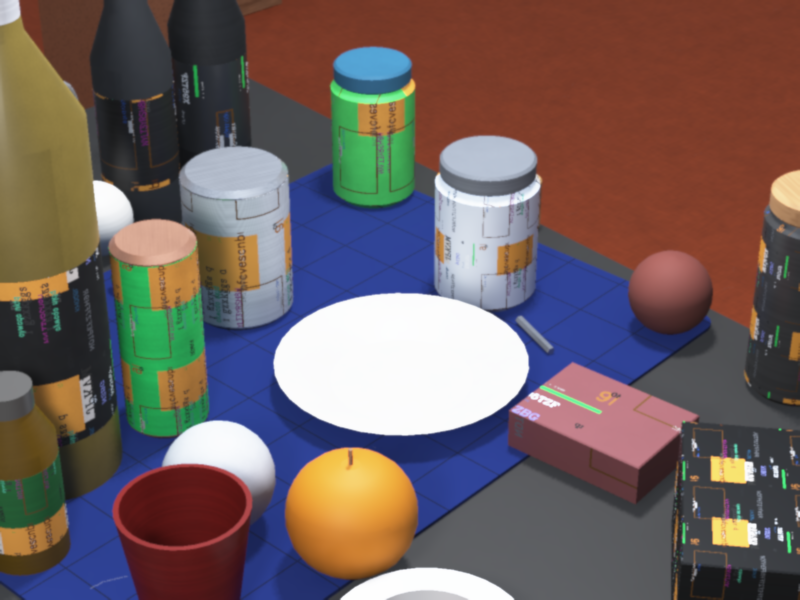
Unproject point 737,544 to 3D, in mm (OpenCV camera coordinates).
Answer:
(175, 127, 887)

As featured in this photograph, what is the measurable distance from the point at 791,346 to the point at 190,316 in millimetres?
381

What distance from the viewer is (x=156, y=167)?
1.29 metres

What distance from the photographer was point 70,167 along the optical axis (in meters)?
0.94

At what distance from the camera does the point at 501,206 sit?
1164 millimetres

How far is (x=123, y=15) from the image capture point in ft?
4.05

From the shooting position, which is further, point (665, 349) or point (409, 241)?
point (409, 241)

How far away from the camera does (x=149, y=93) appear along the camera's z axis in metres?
1.26

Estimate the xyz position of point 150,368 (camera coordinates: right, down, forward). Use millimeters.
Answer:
(-154, 42, 1055)

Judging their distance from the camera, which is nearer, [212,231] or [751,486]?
[751,486]

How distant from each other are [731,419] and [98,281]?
1.365ft

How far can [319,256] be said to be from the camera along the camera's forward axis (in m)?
1.28

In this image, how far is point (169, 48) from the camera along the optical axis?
4.176 feet

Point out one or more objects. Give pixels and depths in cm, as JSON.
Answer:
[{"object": "box", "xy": [600, 431], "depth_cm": 104.5}]

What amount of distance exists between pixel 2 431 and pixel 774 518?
418 mm

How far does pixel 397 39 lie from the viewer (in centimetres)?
393.3

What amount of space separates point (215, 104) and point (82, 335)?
14.96 inches

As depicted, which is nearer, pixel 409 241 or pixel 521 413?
pixel 521 413
